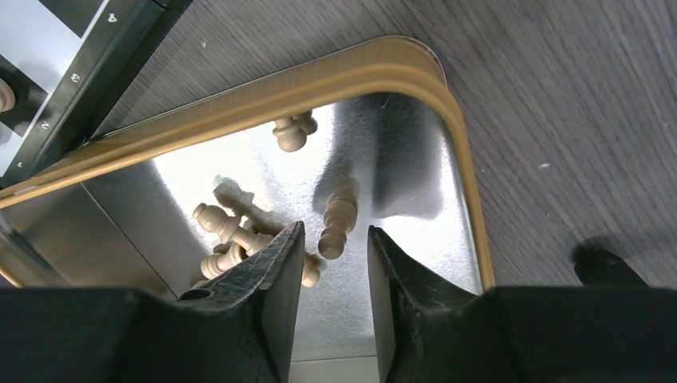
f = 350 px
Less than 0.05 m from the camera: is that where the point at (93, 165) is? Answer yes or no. no
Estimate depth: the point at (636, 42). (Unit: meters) 0.114 m
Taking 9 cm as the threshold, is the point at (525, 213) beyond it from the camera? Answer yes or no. yes
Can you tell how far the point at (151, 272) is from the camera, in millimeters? 206 mm
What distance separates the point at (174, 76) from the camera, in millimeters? 143 mm
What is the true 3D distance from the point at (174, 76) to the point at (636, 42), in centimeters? 17.1 cm
